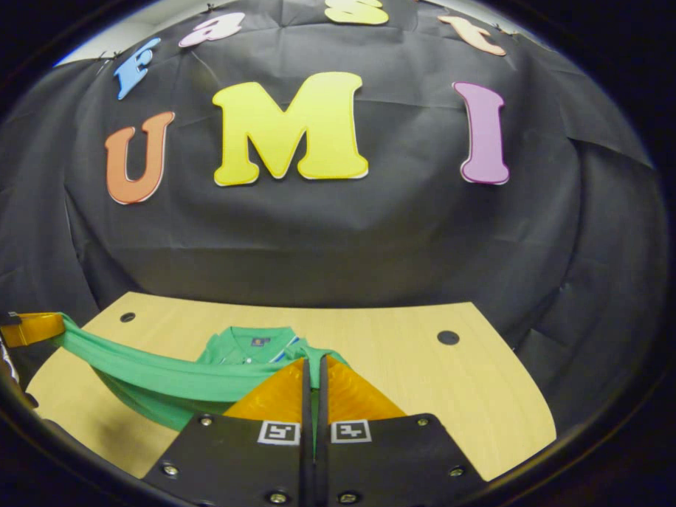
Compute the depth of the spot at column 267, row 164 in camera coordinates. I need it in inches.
Around 19.3 in.
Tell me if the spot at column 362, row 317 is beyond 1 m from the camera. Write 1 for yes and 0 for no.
0
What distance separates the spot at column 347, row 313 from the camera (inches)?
Close to 22.7 in.
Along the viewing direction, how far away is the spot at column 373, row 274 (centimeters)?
Somewhere near 58.6 cm.
